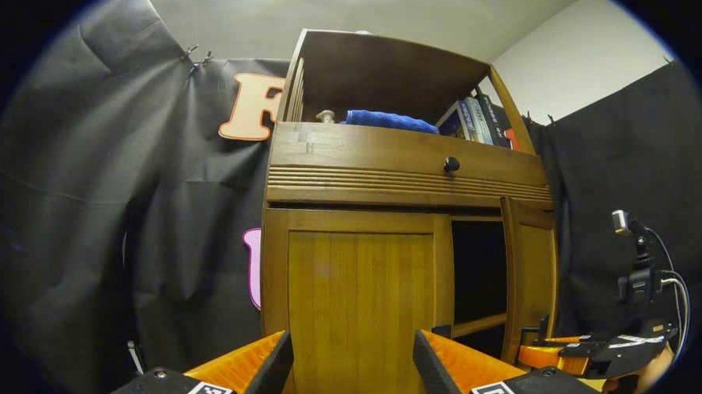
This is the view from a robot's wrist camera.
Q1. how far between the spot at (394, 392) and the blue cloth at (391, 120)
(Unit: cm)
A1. Approx. 50.4cm

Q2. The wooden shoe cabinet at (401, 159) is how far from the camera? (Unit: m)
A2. Approx. 0.372m

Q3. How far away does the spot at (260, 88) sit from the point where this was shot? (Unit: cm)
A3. Approx. 78.0cm

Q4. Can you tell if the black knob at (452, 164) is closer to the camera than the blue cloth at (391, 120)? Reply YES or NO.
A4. YES

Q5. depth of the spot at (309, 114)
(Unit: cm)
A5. Approx. 78.1cm

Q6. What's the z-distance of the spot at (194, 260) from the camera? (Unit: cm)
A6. Approx. 55.4cm

